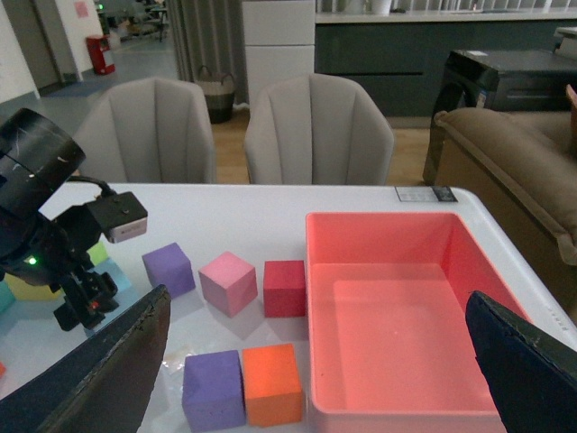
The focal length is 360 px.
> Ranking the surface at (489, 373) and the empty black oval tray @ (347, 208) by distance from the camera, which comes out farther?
not in view
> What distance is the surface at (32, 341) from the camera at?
0.496m
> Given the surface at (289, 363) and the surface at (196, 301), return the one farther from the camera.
the surface at (196, 301)
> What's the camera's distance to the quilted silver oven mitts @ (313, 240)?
no quilted silver oven mitts visible
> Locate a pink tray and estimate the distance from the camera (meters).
(387, 243), 0.599m
